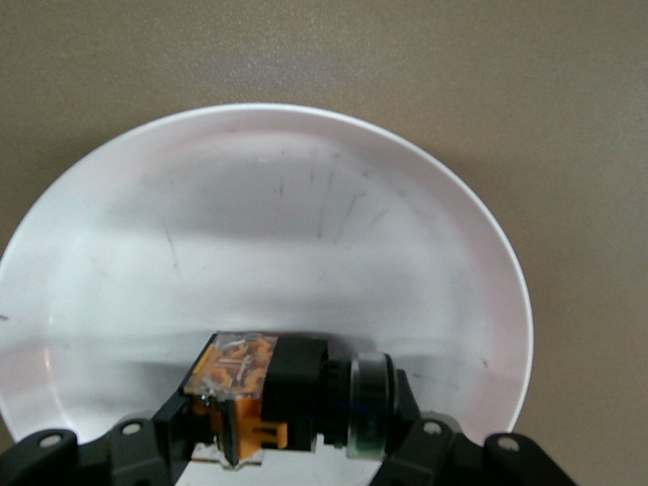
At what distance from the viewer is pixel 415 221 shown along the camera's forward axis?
13.9 centimetres

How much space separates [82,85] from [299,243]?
3.38 inches

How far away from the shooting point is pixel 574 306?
156mm

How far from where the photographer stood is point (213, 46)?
0.122m

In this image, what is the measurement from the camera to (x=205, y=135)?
119 millimetres

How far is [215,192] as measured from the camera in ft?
0.434

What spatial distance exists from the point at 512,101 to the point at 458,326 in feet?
0.275

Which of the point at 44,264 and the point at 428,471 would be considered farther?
the point at 44,264

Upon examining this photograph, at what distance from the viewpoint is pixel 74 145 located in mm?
128

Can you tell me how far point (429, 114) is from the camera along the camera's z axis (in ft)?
0.433

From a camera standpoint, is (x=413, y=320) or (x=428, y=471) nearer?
(x=428, y=471)

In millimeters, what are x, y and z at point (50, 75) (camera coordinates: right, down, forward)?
(-87, -53, 122)

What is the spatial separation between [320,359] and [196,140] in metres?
0.082

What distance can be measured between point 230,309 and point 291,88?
81 mm

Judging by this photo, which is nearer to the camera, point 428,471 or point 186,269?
point 428,471

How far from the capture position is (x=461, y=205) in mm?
126

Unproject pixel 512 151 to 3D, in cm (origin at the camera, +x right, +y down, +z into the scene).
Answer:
(6.6, -3.3, 13.7)

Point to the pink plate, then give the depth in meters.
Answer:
[305, 223], 0.139 meters

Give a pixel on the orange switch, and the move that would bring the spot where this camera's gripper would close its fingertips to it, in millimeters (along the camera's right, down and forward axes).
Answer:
[273,390], offset (-5, -16, -45)
